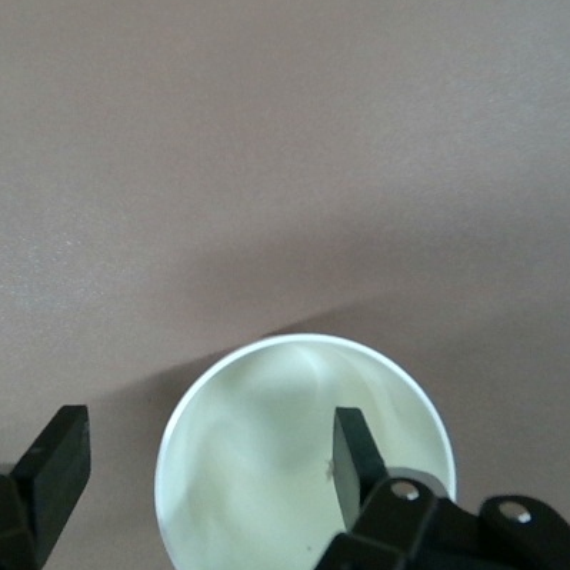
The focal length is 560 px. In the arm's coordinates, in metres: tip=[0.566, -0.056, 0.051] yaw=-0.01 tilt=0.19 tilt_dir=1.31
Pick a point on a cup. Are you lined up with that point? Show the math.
Cup: pixel (245, 489)
Where the gripper would land: (212, 415)
Error right in the image: about 0.011 m
Error up in the image: about -0.025 m
Image right, in the arm's axes = (cos(yaw), sin(yaw)) = (cos(-0.01), sin(-0.01)) = (1.000, -0.010)
Image up, in the arm's axes = (-sin(yaw), cos(yaw)) = (0.010, 1.000)
Move = error right * image right + error up * image up = 0.011 * (1.000, -0.010) + (-0.025) * (0.010, 1.000) = (0.011, -0.025) m
New position = tip + move = (0.566, -0.056) + (0.011, -0.025) = (0.577, -0.081) m
Length of the move = sqrt(0.011^2 + (-0.025)^2) = 0.027 m
Lined up (within 0.02 m)? 0.027 >= 0.02, so no
